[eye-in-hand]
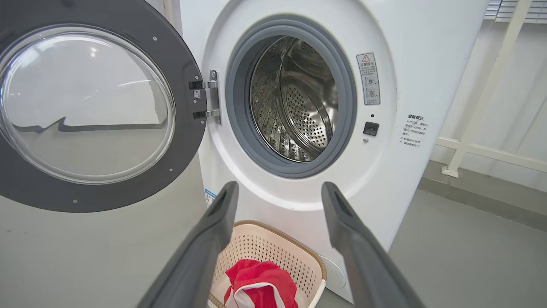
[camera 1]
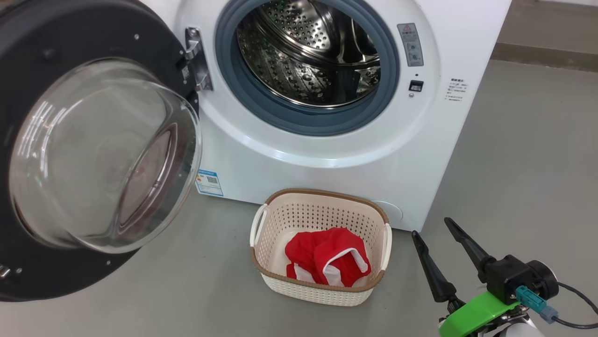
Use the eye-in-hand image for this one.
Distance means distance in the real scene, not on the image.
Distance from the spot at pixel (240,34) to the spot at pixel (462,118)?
Around 1.229 meters.
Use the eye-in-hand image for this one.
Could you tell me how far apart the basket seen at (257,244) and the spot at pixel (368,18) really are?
0.581 meters
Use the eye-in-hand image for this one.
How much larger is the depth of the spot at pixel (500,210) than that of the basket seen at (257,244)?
The gap is 0.280 meters.
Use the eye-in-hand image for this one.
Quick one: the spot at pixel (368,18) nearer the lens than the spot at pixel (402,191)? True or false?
True.
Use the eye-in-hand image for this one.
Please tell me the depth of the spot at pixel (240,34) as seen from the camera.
Its depth is about 0.458 meters.
